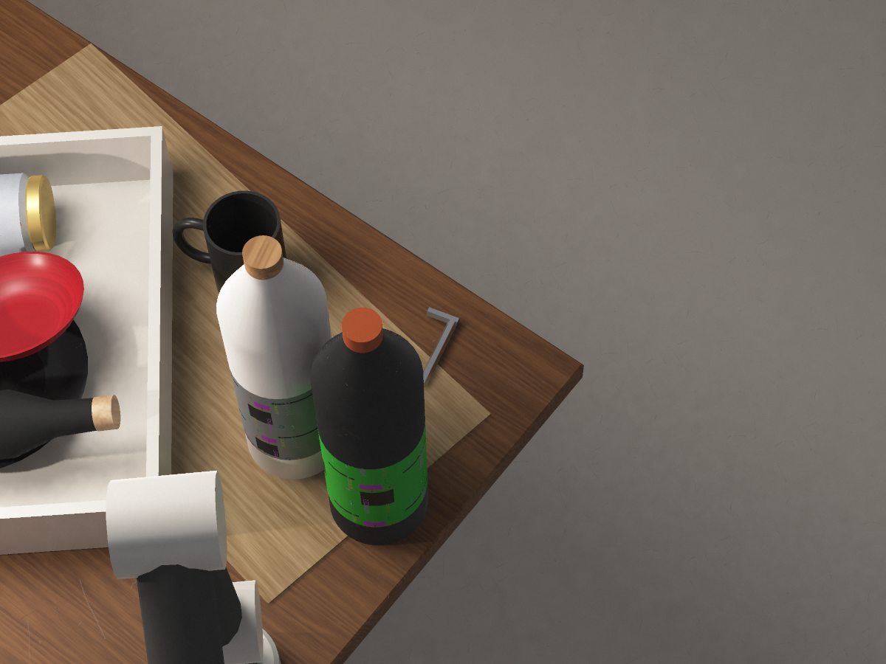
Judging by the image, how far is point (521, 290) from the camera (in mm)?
2668

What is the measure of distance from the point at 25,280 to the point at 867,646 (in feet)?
4.302

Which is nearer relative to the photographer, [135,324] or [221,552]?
[221,552]

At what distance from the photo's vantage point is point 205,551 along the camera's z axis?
43.89 inches

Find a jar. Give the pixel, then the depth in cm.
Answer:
(26, 214), 164.0 cm

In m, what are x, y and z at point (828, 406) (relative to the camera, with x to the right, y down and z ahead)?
(0.561, 0.109, 2.564)

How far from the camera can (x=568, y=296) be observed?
8.731 ft

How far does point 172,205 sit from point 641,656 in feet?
3.327

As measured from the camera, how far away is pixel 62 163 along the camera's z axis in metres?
1.707

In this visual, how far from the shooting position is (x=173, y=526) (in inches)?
43.70

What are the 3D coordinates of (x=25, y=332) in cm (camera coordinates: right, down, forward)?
(-37.6, 0.0, 158.6)

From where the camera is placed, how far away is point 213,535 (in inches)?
43.75

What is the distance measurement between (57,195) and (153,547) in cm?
70.6

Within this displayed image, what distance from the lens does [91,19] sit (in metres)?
2.939

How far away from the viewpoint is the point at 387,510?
1486 millimetres

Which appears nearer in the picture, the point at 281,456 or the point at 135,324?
the point at 281,456

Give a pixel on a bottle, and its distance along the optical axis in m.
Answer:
(371,429), 1.352 m

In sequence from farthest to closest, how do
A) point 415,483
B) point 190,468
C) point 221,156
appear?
point 221,156, point 190,468, point 415,483

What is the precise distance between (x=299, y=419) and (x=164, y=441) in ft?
0.474
